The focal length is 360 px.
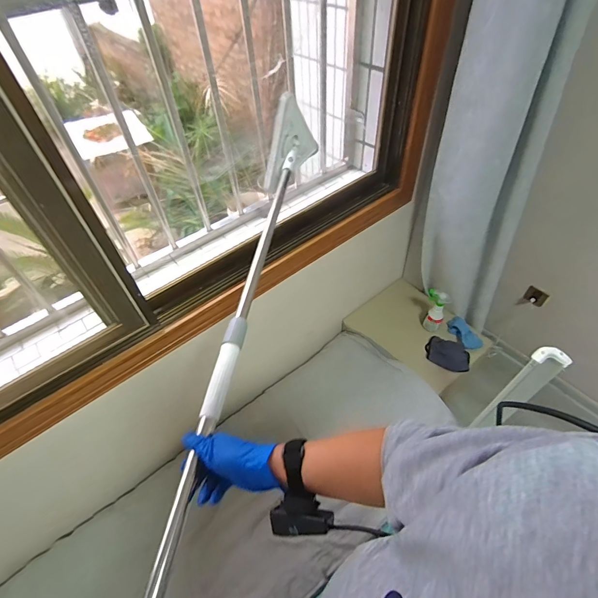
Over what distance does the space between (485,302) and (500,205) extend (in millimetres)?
426

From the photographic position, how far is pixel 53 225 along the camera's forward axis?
0.642 meters

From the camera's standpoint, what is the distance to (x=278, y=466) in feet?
1.406

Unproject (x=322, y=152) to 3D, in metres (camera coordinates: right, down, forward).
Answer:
(0.084, -0.517, 1.263)

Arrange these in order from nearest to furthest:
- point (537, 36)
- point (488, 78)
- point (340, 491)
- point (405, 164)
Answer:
point (340, 491)
point (537, 36)
point (488, 78)
point (405, 164)

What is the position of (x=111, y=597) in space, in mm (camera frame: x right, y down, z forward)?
(-489, 775, 932)

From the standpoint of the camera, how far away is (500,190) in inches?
43.95

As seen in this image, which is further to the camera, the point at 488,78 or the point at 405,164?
the point at 405,164

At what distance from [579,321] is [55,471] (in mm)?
2120

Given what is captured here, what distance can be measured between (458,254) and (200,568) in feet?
4.270

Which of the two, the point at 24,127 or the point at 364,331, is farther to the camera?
the point at 364,331

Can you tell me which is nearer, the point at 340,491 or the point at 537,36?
the point at 340,491

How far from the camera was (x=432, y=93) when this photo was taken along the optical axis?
105.5 cm

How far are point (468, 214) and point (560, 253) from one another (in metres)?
0.460

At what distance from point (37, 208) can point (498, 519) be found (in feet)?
2.449

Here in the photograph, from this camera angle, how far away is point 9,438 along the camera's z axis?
2.714 ft

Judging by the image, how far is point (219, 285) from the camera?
1012mm

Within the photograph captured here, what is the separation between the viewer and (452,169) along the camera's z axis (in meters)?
1.153

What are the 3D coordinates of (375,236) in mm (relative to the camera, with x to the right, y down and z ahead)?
(323, -262, 1509)

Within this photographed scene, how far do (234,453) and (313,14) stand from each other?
1.155 m

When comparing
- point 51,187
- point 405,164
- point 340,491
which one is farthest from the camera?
point 405,164

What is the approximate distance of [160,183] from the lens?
8.142 ft

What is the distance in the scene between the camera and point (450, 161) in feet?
3.728
